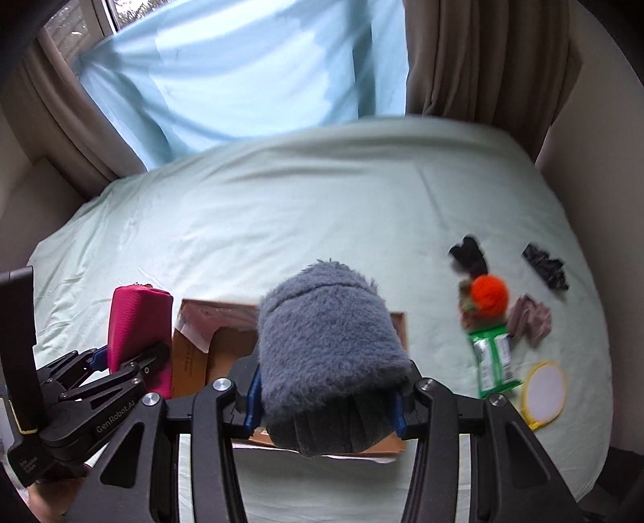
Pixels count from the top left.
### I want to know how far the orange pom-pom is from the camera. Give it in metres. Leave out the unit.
0.296

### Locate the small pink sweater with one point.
Not in frame

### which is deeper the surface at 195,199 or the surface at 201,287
surface at 195,199

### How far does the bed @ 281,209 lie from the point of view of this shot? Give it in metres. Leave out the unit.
0.490

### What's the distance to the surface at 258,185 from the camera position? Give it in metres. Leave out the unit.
0.534

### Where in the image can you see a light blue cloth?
250,72

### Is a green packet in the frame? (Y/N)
Y

